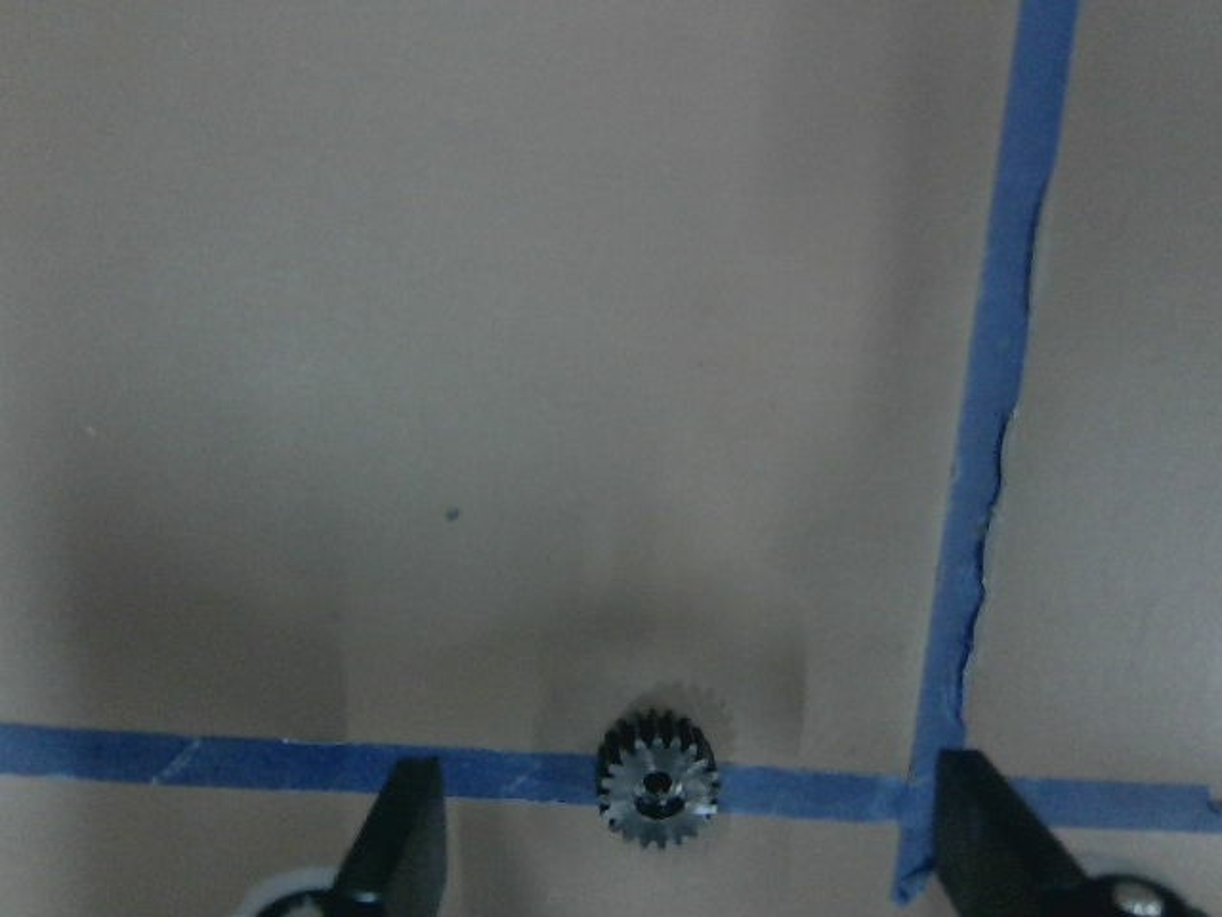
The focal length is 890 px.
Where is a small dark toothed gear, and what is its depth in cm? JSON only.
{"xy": [659, 784], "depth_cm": 16.2}
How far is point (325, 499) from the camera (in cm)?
15.7
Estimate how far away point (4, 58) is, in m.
0.143
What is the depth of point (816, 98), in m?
0.148
